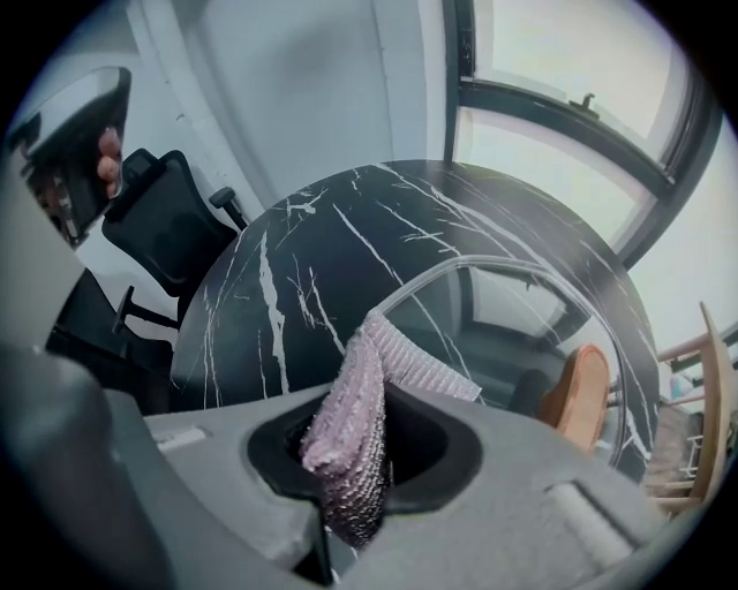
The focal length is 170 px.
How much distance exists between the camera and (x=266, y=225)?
0.991 feet

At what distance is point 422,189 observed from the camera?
0.281 meters

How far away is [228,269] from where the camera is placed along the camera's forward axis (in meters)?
0.252

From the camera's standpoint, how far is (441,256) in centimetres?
19.4

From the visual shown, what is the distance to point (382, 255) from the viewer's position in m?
0.208

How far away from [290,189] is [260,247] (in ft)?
1.996

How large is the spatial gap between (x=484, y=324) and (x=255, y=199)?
2.801ft

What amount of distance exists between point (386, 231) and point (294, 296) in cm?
14.8

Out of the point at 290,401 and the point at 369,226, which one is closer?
the point at 290,401

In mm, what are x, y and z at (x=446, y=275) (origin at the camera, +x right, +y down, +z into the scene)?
(82, -22, 179)

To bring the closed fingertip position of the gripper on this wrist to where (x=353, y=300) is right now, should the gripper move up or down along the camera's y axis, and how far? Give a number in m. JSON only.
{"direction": "up", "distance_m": 0.049}

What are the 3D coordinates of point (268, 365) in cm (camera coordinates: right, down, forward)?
(-10.5, 7.2, 15.6)

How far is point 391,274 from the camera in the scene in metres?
0.190

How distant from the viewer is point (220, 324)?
7.61 inches

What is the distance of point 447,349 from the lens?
0.140 meters

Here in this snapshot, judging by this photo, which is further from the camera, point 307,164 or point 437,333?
point 307,164

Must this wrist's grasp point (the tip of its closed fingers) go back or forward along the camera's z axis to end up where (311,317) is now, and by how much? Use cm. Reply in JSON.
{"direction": "forward", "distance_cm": 7.1}

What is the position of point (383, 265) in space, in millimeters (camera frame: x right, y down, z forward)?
(14, -35, 199)

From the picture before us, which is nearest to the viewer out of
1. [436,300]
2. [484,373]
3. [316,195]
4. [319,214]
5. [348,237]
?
[484,373]

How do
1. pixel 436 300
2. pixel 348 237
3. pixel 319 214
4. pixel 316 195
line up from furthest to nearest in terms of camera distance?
1. pixel 316 195
2. pixel 319 214
3. pixel 348 237
4. pixel 436 300

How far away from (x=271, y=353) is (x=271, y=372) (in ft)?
0.068

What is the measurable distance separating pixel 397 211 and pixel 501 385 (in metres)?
0.257

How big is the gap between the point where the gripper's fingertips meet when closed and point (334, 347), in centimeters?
5.7

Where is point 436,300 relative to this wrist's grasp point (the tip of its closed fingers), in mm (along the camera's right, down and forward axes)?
(72, -49, 60)

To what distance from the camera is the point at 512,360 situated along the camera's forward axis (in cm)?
12.4

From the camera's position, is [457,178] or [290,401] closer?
[290,401]

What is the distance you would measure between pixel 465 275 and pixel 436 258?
3.9cm
